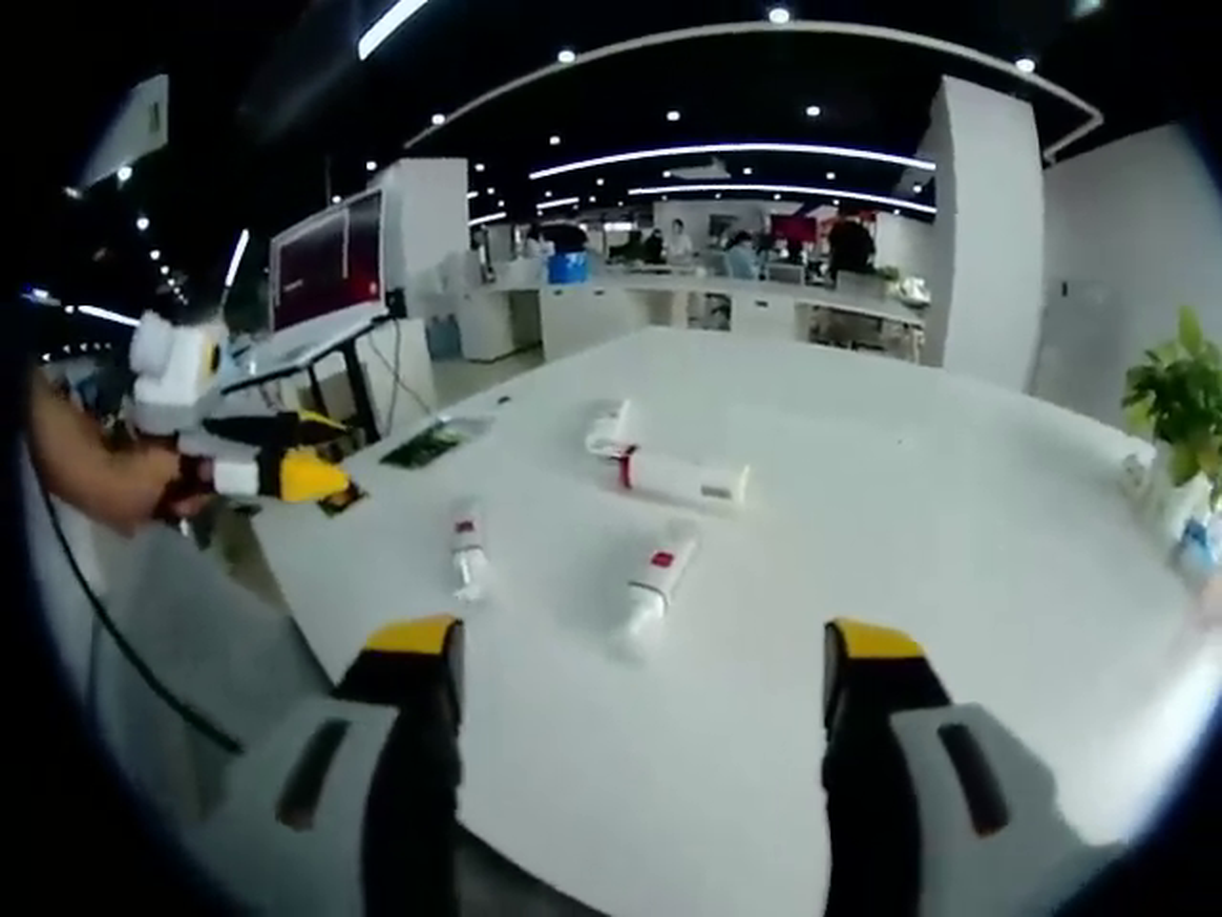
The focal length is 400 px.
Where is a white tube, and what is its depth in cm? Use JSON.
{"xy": [652, 472], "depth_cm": 39.7}
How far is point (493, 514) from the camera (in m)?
0.379
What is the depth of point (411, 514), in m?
0.374
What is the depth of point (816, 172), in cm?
446.6
